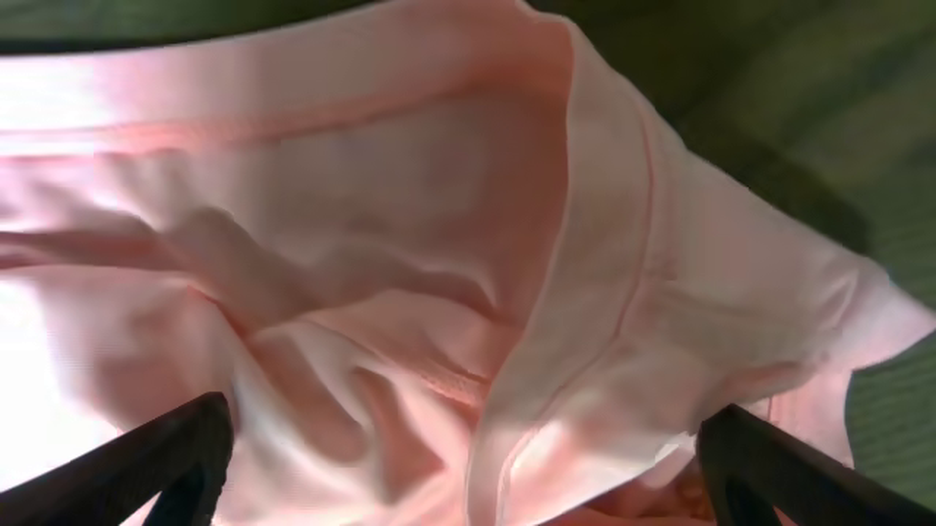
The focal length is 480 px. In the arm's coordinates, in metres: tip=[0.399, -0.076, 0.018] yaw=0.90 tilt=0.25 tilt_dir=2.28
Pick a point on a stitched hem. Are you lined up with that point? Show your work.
Stitched hem: pixel (614, 292)
Going straight down, the gripper lands at: (461, 412)
Error right in the image ≈ 0.028 m
Error up in the image ≈ 0.029 m
Image right, in the arm's axes = (cos(yaw), sin(yaw)) = (cos(0.90), sin(0.90)) = (0.622, 0.783)
Image up, in the arm's axes = (-sin(yaw), cos(yaw)) = (-0.783, 0.622)
Move = error right × image right + error up × image up = 0.028 × (0.622, 0.783) + 0.029 × (-0.783, 0.622) = (-0.005, 0.040) m
New position = tip + move = (0.399, -0.076) + (-0.005, 0.040) = (0.394, -0.036) m
Distance to move = √((-0.005)² + 0.040²) = 0.040 m
Lined up (within 0.02 m)? 0.040 ≥ 0.02, so no
